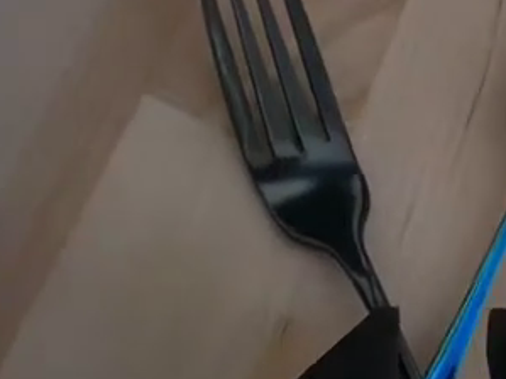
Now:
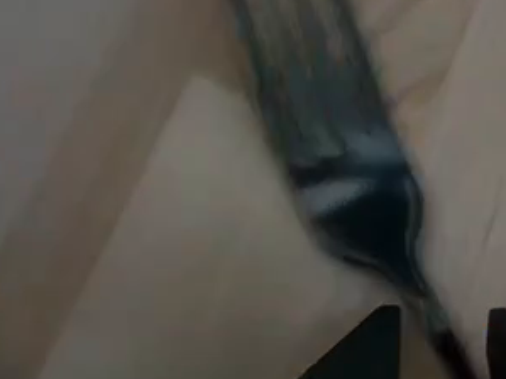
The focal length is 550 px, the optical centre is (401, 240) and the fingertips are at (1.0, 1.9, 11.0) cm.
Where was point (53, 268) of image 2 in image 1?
[20, 262]
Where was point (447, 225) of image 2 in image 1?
[376, 221]
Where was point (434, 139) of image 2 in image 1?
[361, 149]
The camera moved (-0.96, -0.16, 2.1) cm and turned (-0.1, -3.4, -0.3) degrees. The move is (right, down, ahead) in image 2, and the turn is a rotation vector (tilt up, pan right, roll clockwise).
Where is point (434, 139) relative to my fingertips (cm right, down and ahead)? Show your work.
In image 1: (361, 149)
Lens distortion: small
Without the rotation = (361, 149) rotated by (0.1, 3.4, 0.3) degrees = (394, 148)
Shift in x = 394 - 434 = -40 px
Pixels from centre = 394 - 401 = -7 px
Depth = (focal length · move right - pixels from centre · move ahead) / shift = (550 · (-0.96) - (-7) · 2.1) / (-40) = (-528 - (-14.7)) / (-40) = -513.3 / (-40) = 12.8 cm
Right of the camera = (x - centre x) · depth / focal length = (434 - 401) · 12.8 / 550 = 0.8 cm
Down from the camera = (y - centre y) · depth / focal length = (139 - 240) · 12.8 / 550 = -2.4 cm
Offset = (right, down, depth) - fingertips = (0.8, -2.4, 12.8) - (1.0, 1.9, 11.0) = (-0.2, -4.3, 1.8) cm
Between the fingers? no
